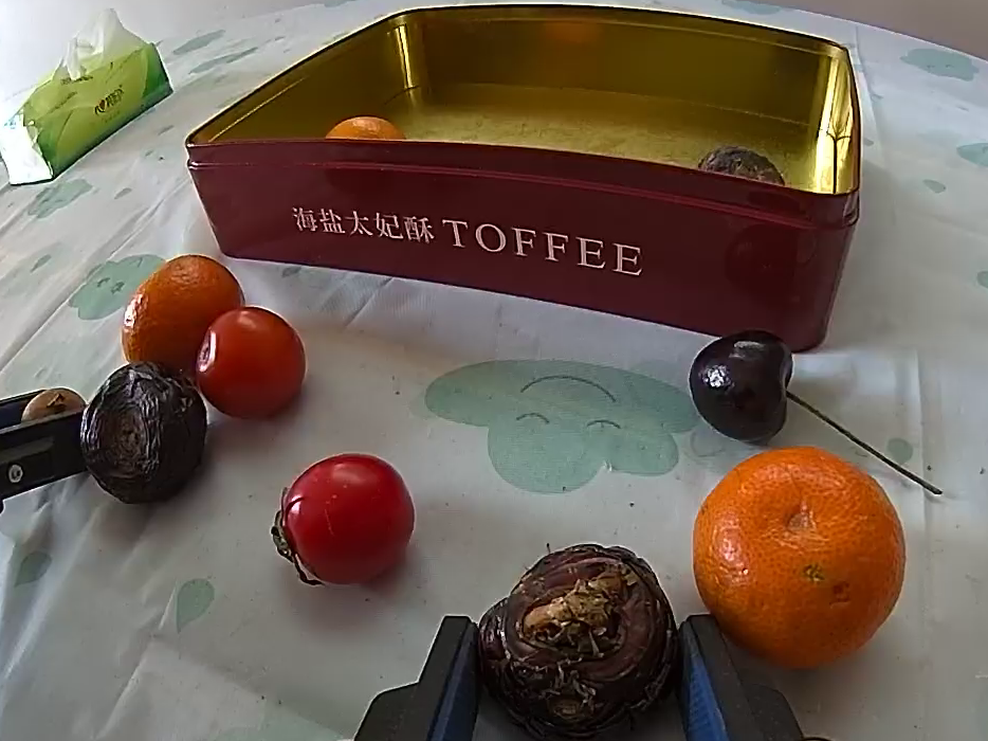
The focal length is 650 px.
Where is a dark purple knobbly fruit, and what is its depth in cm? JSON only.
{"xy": [582, 647], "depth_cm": 10.6}
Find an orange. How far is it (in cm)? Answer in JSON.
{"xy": [793, 537], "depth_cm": 10.8}
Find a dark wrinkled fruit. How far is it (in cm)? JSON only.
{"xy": [142, 427], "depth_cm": 14.1}
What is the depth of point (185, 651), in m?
0.128
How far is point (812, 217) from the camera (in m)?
0.146
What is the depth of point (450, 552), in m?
0.144
